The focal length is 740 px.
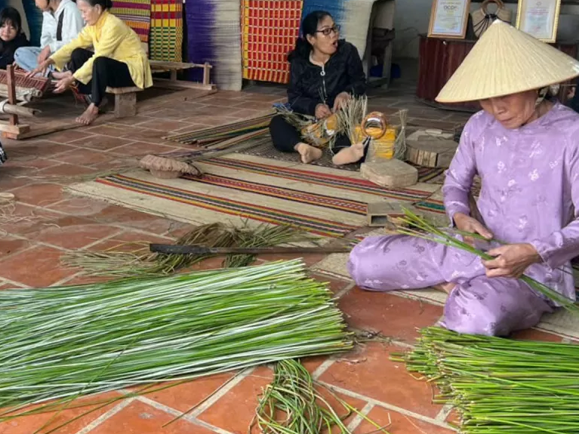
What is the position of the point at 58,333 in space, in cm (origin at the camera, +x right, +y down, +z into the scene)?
(-63, 32, 200)

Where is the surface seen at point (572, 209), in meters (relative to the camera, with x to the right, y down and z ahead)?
(0.87, -0.02, 2.34)

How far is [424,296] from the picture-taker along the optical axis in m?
2.58

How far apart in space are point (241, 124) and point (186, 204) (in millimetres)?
1892

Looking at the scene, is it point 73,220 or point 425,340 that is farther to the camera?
point 73,220

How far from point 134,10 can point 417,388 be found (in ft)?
19.9

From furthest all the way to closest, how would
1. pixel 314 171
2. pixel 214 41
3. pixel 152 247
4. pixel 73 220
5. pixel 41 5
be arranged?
pixel 214 41 > pixel 41 5 > pixel 314 171 > pixel 73 220 > pixel 152 247

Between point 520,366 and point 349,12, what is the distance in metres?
5.01

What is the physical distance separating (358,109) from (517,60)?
244 cm

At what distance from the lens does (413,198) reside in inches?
149

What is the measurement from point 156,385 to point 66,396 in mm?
237

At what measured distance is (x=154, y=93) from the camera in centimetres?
684

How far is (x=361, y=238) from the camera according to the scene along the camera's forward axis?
3169mm

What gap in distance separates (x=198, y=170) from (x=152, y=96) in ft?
9.30

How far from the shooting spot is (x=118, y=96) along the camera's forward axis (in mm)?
5707

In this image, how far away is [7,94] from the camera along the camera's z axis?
5331 mm

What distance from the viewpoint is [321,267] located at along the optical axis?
2.83m

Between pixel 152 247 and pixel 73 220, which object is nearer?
pixel 152 247

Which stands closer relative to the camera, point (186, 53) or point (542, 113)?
point (542, 113)

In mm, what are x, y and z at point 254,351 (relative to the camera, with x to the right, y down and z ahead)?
(-99, 369, 2054)

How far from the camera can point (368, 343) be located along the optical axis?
2.26 metres

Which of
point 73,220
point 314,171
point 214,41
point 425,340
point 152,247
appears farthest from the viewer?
point 214,41

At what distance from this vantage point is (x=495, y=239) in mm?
2299
